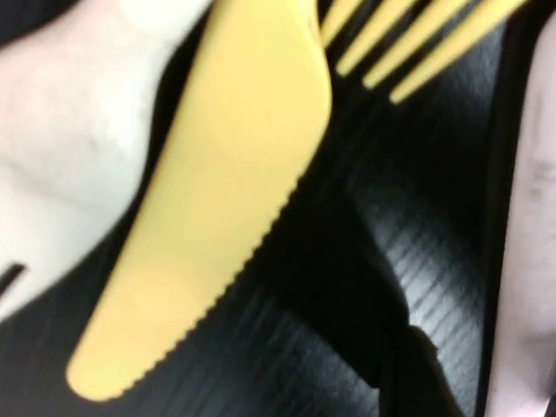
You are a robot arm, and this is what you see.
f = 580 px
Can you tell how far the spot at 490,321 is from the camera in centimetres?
It's about 11.5 cm away.

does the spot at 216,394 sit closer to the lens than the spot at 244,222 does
no

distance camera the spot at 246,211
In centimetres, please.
That's 9.2 cm.

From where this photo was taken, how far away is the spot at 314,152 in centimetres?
It's about 9.2 cm away.

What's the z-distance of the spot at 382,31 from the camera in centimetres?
Roughly 8.3 cm.

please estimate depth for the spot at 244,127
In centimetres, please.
8.4 cm from the camera.

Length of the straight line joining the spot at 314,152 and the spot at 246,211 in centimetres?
About 1.4 cm.

